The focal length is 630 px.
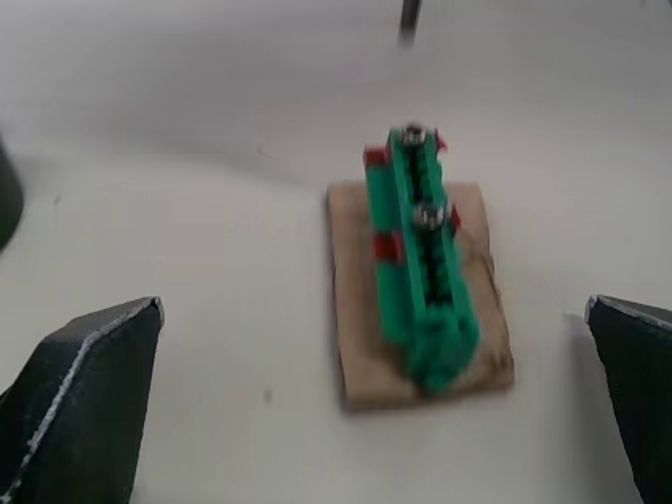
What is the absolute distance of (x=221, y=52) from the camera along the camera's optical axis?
16.3cm

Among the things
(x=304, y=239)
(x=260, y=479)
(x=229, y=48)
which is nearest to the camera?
(x=260, y=479)

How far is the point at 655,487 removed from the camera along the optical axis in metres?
0.084

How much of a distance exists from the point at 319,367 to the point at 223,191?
46 millimetres

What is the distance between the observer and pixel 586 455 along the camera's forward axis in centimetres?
9.0

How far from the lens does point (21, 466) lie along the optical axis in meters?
0.059

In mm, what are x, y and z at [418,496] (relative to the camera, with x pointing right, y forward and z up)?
(11, 86, -34)

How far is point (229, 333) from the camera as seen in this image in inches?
4.10

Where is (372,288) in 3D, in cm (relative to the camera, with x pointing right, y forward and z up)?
(0.6, 10.6, -0.6)

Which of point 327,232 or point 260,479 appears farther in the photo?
point 327,232

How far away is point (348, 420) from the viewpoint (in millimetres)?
94

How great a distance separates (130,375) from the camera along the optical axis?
8.7cm

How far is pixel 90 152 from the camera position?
0.136 m

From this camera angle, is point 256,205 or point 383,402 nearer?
point 383,402

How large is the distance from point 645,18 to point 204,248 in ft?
0.460

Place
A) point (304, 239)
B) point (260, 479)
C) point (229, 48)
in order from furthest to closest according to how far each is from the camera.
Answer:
point (229, 48), point (304, 239), point (260, 479)

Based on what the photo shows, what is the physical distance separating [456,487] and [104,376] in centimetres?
5.0

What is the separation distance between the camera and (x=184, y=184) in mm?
129

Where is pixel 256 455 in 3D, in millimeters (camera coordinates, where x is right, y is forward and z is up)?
(-11, 90, -29)

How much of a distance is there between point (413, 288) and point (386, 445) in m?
0.023

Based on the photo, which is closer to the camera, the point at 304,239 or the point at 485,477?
the point at 485,477

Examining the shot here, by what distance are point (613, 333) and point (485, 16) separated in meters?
0.112
